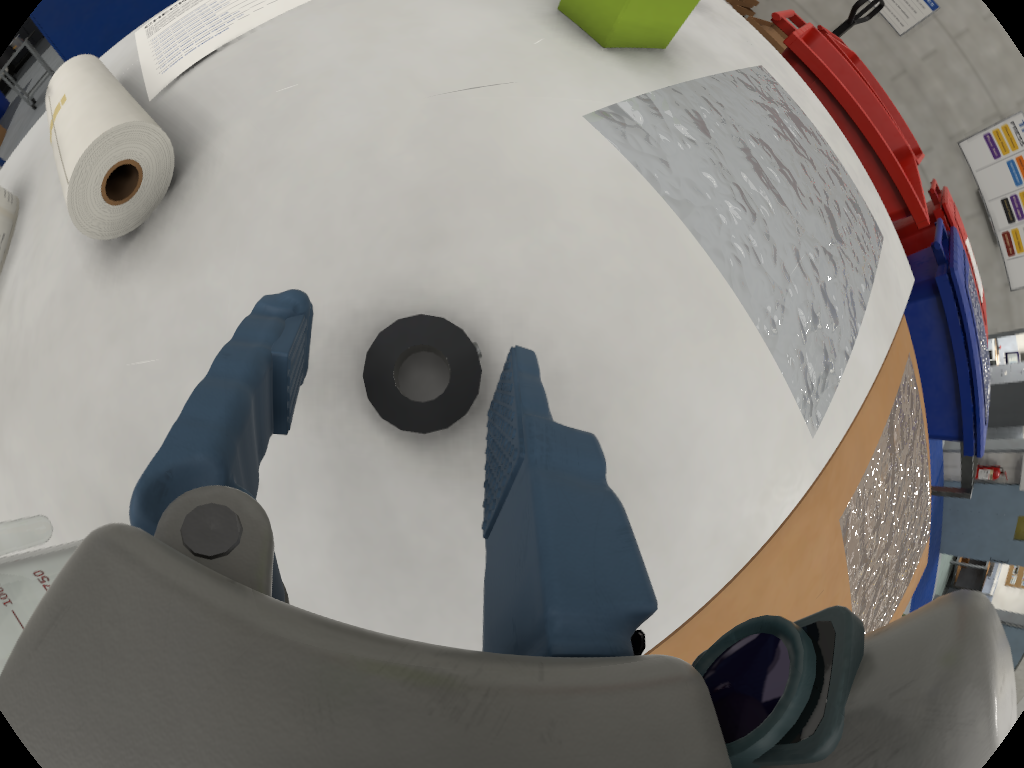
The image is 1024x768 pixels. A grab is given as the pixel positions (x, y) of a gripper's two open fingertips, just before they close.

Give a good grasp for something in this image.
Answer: [[353, 411], [492, 342]]

